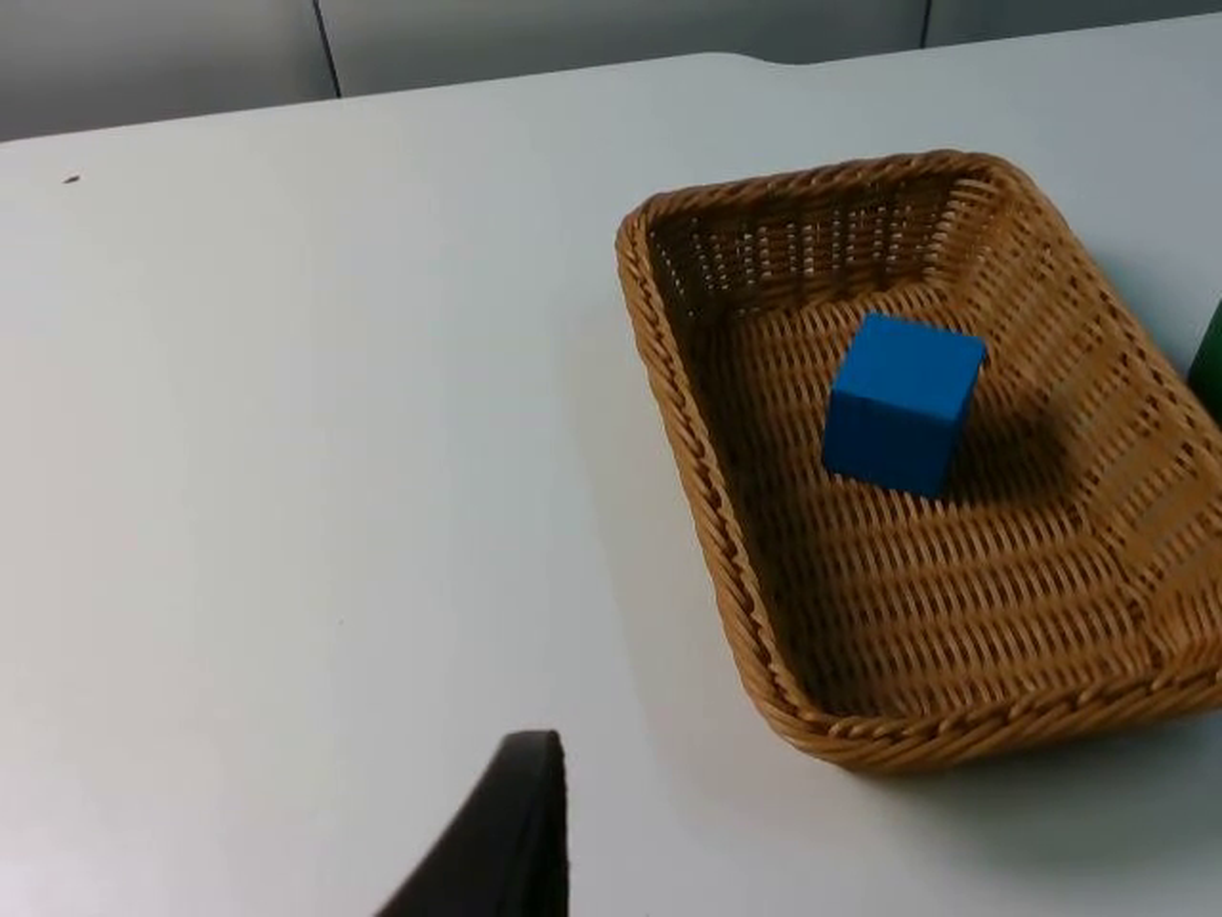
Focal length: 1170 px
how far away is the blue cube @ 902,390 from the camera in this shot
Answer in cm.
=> ~47.1 centimetres
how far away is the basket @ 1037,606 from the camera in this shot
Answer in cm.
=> ~46.6 centimetres
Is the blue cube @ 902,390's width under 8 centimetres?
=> yep
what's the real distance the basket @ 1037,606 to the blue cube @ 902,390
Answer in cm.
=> ~10.1 centimetres
